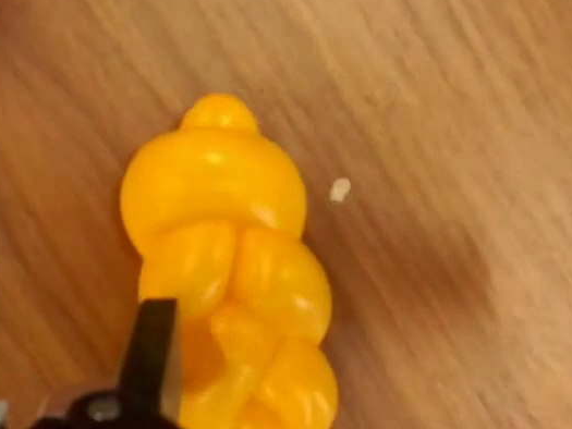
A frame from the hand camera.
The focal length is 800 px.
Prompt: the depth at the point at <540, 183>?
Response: The point at <540, 183> is at a depth of 19.6 cm.

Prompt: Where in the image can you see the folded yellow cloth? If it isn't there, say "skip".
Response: skip

